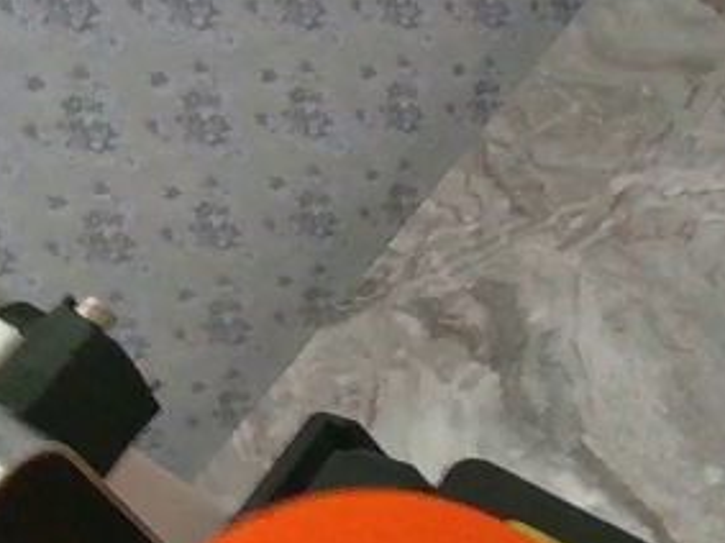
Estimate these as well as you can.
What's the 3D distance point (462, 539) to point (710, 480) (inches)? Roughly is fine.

Around 19 in

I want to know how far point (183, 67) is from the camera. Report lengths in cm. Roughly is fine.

Around 75 cm

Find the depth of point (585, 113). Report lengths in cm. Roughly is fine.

Around 74 cm

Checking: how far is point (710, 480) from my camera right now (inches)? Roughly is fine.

Around 20 in

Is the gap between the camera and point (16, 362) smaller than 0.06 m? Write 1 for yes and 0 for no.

0

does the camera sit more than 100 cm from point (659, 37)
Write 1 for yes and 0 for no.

0

